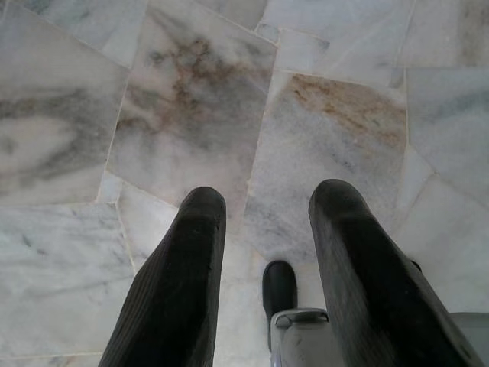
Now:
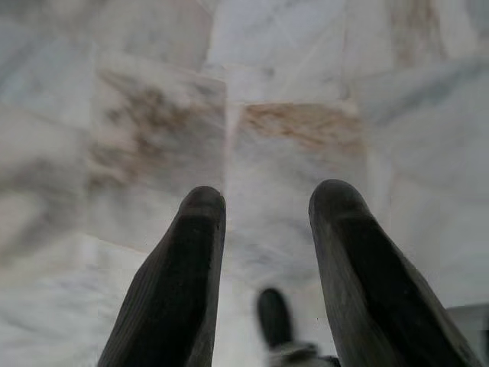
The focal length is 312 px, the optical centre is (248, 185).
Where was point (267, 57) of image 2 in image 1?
[325, 28]
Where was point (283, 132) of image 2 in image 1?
[325, 109]
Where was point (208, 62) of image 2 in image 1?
[263, 21]
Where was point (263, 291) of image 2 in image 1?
[273, 263]
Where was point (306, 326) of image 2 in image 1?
[308, 304]
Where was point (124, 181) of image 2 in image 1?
[155, 126]
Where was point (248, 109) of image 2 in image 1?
[295, 78]
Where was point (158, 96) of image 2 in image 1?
[205, 47]
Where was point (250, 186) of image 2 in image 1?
[281, 156]
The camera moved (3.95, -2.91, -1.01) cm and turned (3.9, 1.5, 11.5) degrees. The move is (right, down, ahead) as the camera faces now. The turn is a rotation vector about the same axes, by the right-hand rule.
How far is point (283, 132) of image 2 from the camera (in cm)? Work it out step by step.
Same point in image 1: (325, 109)
Lens distortion: small
Without the rotation = (325, 109) rotated by (-3.9, -1.5, -11.5) degrees = (301, 119)
Shift in x = 301 - 283 = 18 px
Pixels from centre = 301 - 248 = 53 px
Depth = (focal length * move right - pixels from centre * move ahead) / shift = (312 * 3.95 - 53 * (-1.01)) / 18 = (1232.4 - (-53.53)) / 18 = 1285.93 / 18 = 71.4 cm
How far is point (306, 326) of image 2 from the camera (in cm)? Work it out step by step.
Same point in image 1: (308, 304)
Lens distortion: small
Without the rotation = (308, 304) rotated by (-3.9, -1.5, -11.5) degrees = (326, 314)
Shift in x = 326 - 306 = 20 px
Pixels from centre = 326 - 248 = 78 px
Depth = (focal length * move right - pixels from centre * move ahead) / shift = (312 * 3.95 - 78 * (-1.01)) / 20 = (1232.4 - (-78.78)) / 20 = 1311.18 / 20 = 65.6 cm
